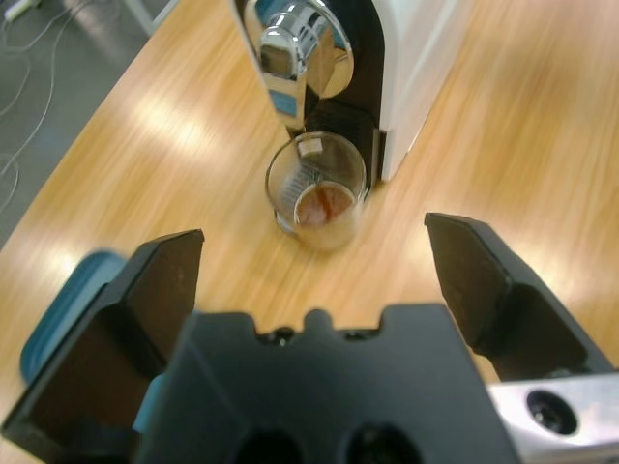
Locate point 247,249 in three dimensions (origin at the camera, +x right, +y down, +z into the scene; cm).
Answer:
(-7.5, -0.1, 31.3)

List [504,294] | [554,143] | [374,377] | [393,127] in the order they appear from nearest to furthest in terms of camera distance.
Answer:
[374,377] < [504,294] < [393,127] < [554,143]

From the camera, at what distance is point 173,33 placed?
0.416 meters

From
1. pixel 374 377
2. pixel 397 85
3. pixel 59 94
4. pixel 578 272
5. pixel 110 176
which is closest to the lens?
pixel 374 377

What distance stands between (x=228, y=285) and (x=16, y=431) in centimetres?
26.2

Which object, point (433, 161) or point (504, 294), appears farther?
point (433, 161)

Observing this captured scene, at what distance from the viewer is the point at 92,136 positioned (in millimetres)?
389

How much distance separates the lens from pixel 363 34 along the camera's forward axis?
14.2cm

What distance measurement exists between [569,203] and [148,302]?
1.157 ft

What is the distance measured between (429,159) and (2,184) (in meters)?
2.130

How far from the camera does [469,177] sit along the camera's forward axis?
295 mm

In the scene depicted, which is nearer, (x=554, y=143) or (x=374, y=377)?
(x=374, y=377)

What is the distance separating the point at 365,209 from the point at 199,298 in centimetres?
20.1

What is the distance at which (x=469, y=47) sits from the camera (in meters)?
0.333

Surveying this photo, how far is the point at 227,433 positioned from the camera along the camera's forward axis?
38mm

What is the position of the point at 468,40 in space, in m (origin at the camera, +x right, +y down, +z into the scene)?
(0.181, -0.250, 0.336)

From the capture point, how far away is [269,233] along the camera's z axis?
0.314 m

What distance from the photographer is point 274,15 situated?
14.0 cm

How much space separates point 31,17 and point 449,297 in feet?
10.036

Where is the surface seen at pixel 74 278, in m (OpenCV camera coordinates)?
(-0.276, 0.032, 0.325)

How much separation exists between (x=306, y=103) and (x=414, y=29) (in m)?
0.067

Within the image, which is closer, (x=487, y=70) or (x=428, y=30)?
(x=428, y=30)

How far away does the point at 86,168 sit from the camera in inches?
14.80
